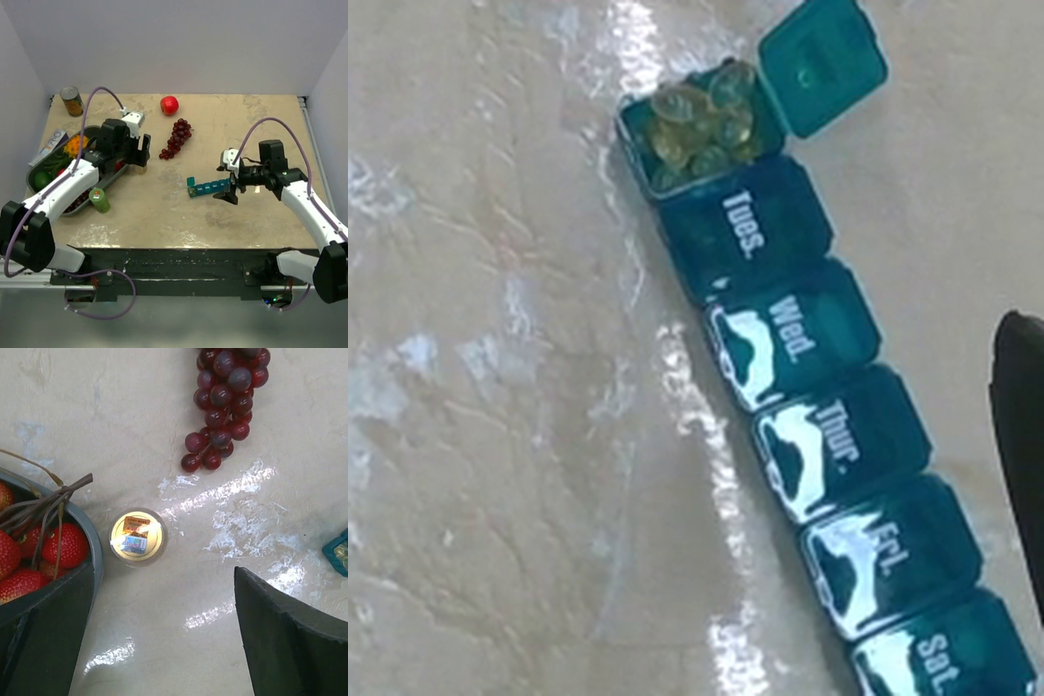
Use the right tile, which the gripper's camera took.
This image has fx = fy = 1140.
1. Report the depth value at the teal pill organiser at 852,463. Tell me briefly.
Roughly 27.2 centimeters from the viewpoint.
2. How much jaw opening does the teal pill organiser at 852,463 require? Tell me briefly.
I'd say 2.4 centimeters.
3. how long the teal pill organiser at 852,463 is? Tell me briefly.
3.9 centimeters.
